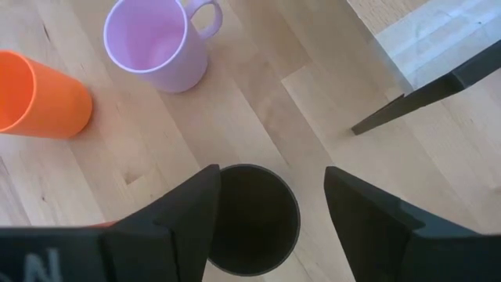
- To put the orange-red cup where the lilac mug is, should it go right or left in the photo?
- Right
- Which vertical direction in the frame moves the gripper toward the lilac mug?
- Up
